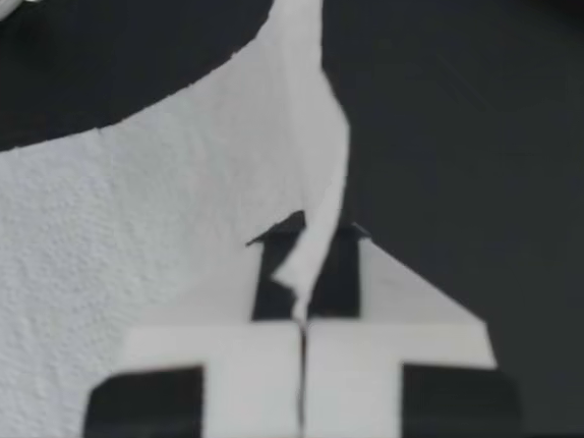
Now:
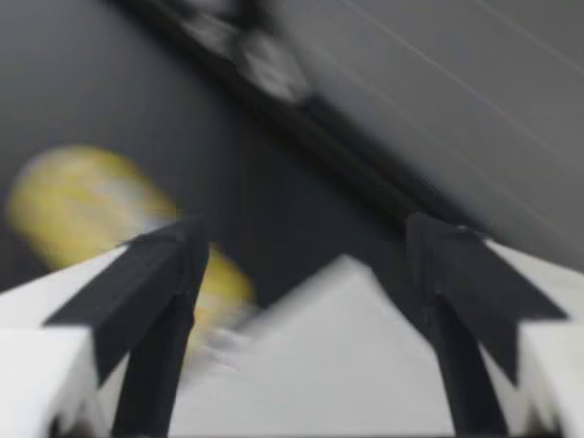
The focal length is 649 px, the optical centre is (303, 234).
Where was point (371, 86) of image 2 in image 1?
out of view
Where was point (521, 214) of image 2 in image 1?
out of view
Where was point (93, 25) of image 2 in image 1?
out of view
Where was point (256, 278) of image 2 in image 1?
out of view
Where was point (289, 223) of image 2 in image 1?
out of view
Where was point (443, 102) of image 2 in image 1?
out of view
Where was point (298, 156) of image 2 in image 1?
out of view
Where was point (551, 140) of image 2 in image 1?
out of view
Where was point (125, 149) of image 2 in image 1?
out of view
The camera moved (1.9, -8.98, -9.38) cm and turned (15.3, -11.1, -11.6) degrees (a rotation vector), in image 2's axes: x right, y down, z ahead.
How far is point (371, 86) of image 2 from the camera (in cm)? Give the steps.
Same point in image 1: out of view, so can't triangulate
Depth ≈ 41.6 cm
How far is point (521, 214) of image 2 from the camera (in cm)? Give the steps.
Same point in image 1: out of view, so can't triangulate
Depth ≈ 40.1 cm
